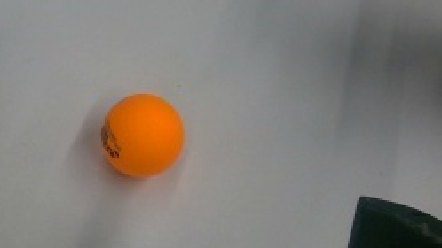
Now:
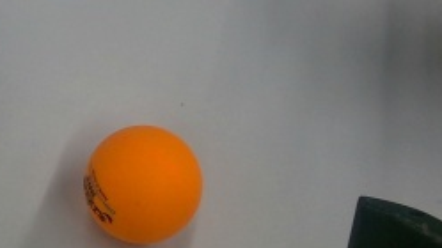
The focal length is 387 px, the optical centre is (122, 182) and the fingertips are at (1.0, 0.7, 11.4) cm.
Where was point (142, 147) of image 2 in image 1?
[143, 109]
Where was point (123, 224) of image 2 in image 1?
[126, 159]
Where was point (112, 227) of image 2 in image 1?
[118, 161]
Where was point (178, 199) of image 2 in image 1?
[167, 145]
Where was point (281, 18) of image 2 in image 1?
[267, 20]
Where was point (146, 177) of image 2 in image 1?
[143, 127]
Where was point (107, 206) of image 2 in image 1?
[115, 144]
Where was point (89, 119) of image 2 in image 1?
[107, 92]
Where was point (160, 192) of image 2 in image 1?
[153, 137]
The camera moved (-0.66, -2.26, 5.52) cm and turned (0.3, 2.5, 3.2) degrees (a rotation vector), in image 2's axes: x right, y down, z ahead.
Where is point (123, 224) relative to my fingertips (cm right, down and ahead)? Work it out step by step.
Match in image 1: (126, 159)
Lens distortion: small
Corrected for the turn = (126, 159) rotated by (-0.3, -2.5, -3.2) degrees = (108, 161)
Disparity in y = 161 - 224 = -63 px
Pixels from centre = 161 - 182 = -21 px
Depth = (focal length * move down - pixels from centre * move ahead) / disparity = (387 * (-2.26) - (-21) * 5.52) / (-63) = (-874.62 - (-115.92)) / (-63) = -758.7 / (-63) = 12.0 cm
Right of the camera = (x - centre x) * depth / focal length = (123 - 122) * 12.0 / 387 = 0.0 cm
Down from the camera = (y - centre y) * depth / focal length = (224 - 182) * 12.0 / 387 = 1.3 cm
Offset = (right, down, depth) - fingertips = (0.0, 1.3, 12.0) - (1.0, 0.7, 11.4) = (-1.0, 0.6, 0.6) cm
Is that point where the fingertips would close? yes
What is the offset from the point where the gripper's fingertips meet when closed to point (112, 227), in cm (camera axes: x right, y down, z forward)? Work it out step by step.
Match in image 1: (118, 161)
Lens distortion: small
Corrected for the turn = (118, 161) rotated by (-0.3, -2.5, -3.2) degrees = (100, 164)
Disparity in y = 164 - 227 = -63 px
Pixels from centre = 164 - 182 = -18 px
Depth = (focal length * move down - pixels from centre * move ahead) / disparity = (387 * (-2.26) - (-18) * 5.52) / (-63) = (-874.62 - (-99.36)) / (-63) = -775.26 / (-63) = 12.3 cm
Right of the camera = (x - centre x) * depth / focal length = (112 - 122) * 12.3 / 387 = -0.3 cm
Down from the camera = (y - centre y) * depth / focal length = (227 - 182) * 12.3 / 387 = 1.4 cm
Offset = (right, down, depth) - fingertips = (-0.3, 1.4, 12.3) - (1.0, 0.7, 11.4) = (-1.3, 0.7, 0.9) cm
Is that point where the fingertips would close? maybe
